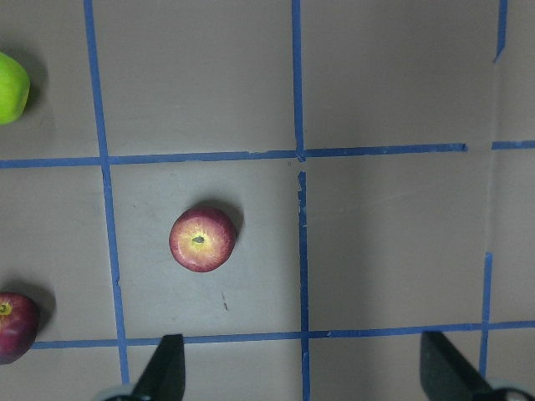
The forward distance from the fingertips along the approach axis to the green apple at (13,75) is 26 cm.
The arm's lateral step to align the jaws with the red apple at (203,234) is 9 cm left.
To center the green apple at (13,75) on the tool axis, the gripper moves 28 cm left and 16 cm up.
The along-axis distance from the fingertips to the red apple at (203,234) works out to 27 cm.
